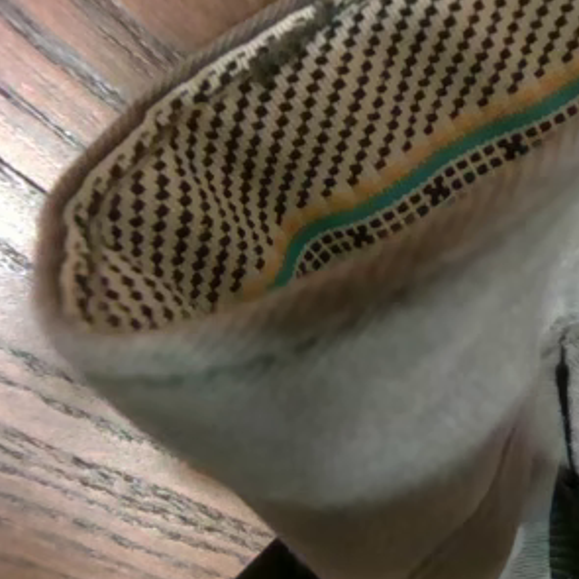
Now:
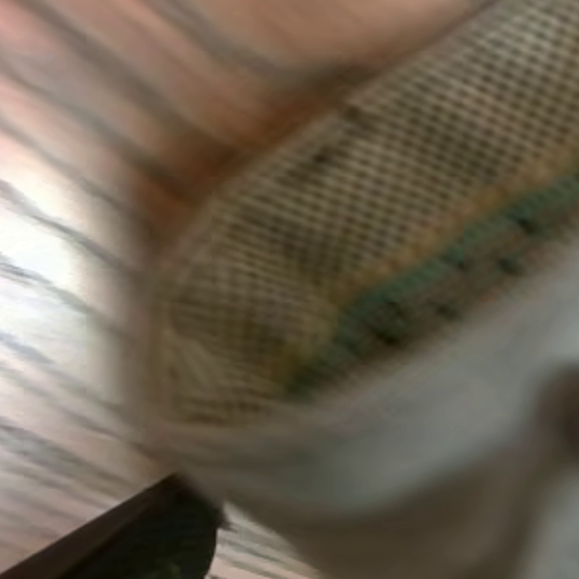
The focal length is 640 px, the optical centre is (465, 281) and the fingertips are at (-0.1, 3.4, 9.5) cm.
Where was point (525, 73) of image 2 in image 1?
out of view
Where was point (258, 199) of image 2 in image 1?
[193, 95]
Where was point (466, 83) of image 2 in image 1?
out of view
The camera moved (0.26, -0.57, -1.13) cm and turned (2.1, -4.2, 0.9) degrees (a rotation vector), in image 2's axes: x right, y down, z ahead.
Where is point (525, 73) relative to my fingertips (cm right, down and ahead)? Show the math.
Match in image 1: out of view, so can't triangulate
Estimated depth: about 7.7 cm
Right of the camera = (x - centre x) * depth / focal length = (525 - 465) * 7.7 / 640 = 0.7 cm
Down from the camera = (y - centre y) * depth / focal length = (73 - 281) * 7.7 / 640 = -2.5 cm
From the fingertips = (right, down, depth) - fingertips = (0.7, -2.5, 7.7) - (-0.1, 3.4, 9.5) = (0.8, -5.9, -1.8) cm
Between the fingers? no
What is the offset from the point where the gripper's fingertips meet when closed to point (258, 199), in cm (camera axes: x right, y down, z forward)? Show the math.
Match in image 1: (193, 95)
Lens distortion: small
Without the rotation = (193, 95) rotated by (-2.1, 4.2, -0.9) degrees = (247, 129)
Parallax in y = 129 - 199 = -70 px
Pixels from centre = 129 - 281 = -152 px
Depth = (focal length * move down - pixels from centre * move ahead) / parallax = (640 * (-0.57) - (-152) * (-1.13)) / (-70) = (-364.8 - 171.76) / (-70) = -536.56 / (-70) = 7.7 cm
Right of the camera = (x - centre x) * depth / focal length = (258 - 465) * 7.7 / 640 = -2.5 cm
Down from the camera = (y - centre y) * depth / focal length = (199 - 281) * 7.7 / 640 = -1.0 cm
From the fingertips = (right, down, depth) - fingertips = (-2.5, -1.0, 7.7) - (-0.1, 3.4, 9.5) = (-2.4, -4.4, -1.8) cm
Between the fingers? no
